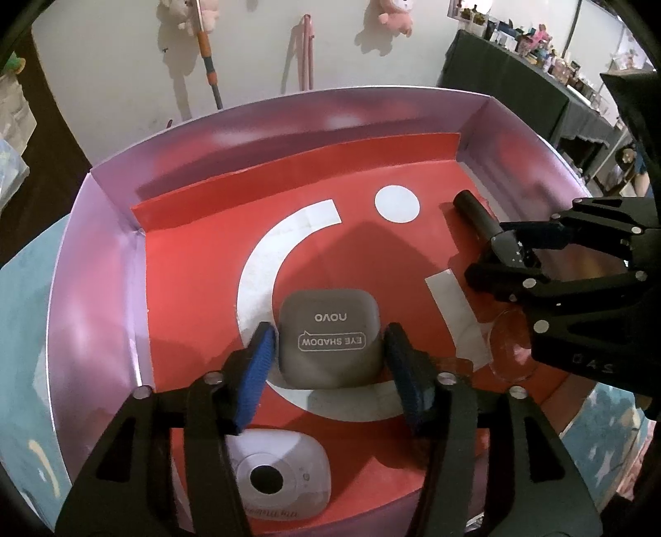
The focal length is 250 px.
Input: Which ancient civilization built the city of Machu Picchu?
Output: Machu Picchu was built by the Inca in the fifteenth century.
Input: Estimate the real-world distance between the point at <483, 264> and the grey eye shadow case located at <329, 341>. [mm] Roughly is fine. Just the number.
Output: 96
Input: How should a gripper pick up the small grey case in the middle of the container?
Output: Grip it gently by its opposite sides and keep it level so the lid stays shut and the contents don't crack.
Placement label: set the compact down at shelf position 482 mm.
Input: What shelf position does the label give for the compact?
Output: 482 mm
Input: Which one is less deep in the scene, the grey eye shadow case located at <329, 341> or the point at <228, 227>?
Output: grey eye shadow case located at <329, 341>
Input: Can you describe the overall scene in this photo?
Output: A pinkish container with a red lining marked with white shapes sits on a patterned blue cloth, holding a few small items. Black gripper fingers reach in from the bottom and the right. Plush charms hang against a pale wall behind it, and a cluttered table stands in the far corner.
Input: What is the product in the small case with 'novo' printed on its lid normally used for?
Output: Colouring the eyelids as makeup
